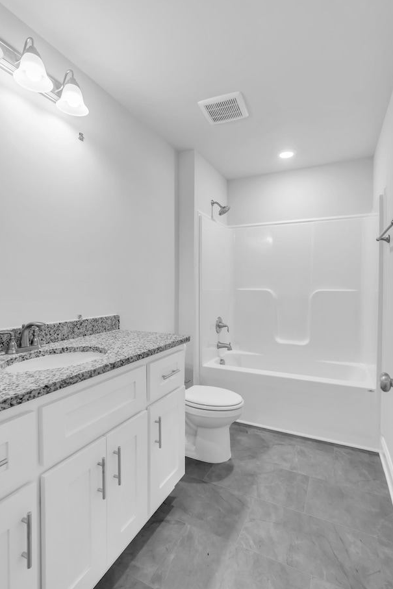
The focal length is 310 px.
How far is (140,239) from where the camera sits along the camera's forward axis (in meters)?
2.26

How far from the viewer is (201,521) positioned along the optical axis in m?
1.56

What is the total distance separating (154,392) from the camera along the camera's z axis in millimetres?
1439

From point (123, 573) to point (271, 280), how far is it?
2794 millimetres

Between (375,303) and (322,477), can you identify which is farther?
(375,303)

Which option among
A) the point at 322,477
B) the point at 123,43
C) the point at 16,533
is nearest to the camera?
the point at 16,533

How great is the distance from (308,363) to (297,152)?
209 cm

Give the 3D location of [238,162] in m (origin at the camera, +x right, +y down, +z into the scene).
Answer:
(0.42, -1.32, 3.06)

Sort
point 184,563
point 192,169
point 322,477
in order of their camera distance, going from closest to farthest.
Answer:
1. point 184,563
2. point 322,477
3. point 192,169

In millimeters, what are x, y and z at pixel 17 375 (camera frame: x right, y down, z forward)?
(-576, 259, 984)

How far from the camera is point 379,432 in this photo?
223 cm

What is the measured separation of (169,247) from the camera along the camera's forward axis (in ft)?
8.71

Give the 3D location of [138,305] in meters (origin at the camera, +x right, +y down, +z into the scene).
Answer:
(-0.42, 0.08, 2.23)

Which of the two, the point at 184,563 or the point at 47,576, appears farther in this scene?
the point at 184,563

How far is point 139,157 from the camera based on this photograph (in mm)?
2250

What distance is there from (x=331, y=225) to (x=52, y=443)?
122 inches

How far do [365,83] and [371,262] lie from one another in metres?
1.55

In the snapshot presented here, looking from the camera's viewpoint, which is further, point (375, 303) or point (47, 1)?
point (375, 303)

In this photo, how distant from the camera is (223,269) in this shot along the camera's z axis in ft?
11.1

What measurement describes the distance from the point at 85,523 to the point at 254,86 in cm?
236

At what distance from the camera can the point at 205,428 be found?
2.10 metres

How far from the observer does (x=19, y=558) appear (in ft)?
2.65

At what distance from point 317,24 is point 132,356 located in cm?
175
